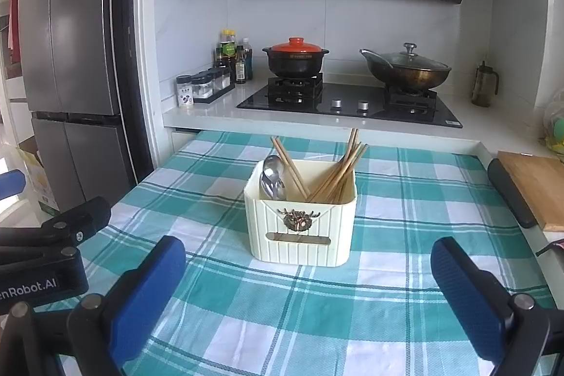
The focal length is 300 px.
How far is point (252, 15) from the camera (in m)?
1.328
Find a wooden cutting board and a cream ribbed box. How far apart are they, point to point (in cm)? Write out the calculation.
Wooden cutting board: pixel (558, 202), depth ≈ 44.9 cm
Cream ribbed box: pixel (321, 228), depth ≈ 41.9 cm
Offset across the image ≈ 50.4 cm
Depth offset = 44.9 - 41.9 = 3.0 cm
Distance = sqrt(offset across the image^2 + depth offset^2) = sqrt(50.4^2 + 3.0^2) = 50.5 cm
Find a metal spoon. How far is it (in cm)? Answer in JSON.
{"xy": [272, 171], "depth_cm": 51.4}
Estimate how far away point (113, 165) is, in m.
1.035
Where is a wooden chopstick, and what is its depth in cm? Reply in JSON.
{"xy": [278, 145], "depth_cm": 52.2}
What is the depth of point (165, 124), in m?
0.971
